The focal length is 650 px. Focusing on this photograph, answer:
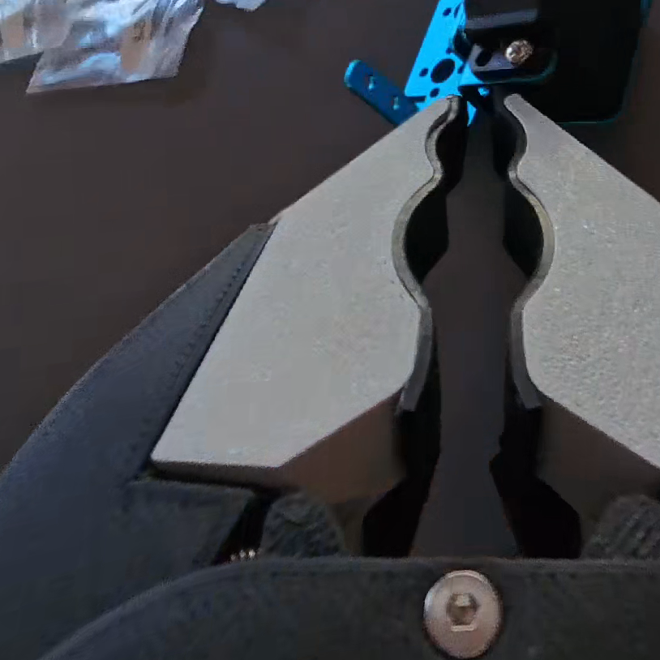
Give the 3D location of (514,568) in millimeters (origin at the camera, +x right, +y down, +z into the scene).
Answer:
(16, 18, 57)

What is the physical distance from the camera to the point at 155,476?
7.6 centimetres

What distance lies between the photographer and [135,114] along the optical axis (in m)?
0.217

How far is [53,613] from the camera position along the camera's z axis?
0.068 metres

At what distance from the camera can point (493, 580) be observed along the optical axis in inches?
2.26

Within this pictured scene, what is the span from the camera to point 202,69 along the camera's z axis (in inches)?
8.25

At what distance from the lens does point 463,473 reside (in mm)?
150

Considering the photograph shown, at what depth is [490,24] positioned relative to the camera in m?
0.119

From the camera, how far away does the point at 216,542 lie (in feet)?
0.227

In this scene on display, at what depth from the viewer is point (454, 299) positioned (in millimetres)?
158
